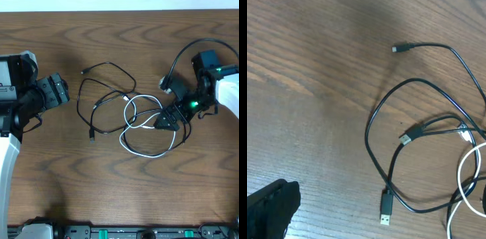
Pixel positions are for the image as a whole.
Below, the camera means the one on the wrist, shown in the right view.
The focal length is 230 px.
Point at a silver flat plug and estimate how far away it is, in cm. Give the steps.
Location: (386, 210)
Edges: (384, 224), (388, 189)
Span in the image = √((388 − 384)² + (224 − 189)²) = 35 px
Actual span ≈ 4.7 cm
Depth = focal length × actual span / span in the image = 230 × 4.7 / 35 = 30.9 cm
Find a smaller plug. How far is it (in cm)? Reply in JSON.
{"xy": [397, 49], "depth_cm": 34.4}
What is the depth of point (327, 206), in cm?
28.9
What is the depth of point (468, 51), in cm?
38.8
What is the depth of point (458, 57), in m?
0.379
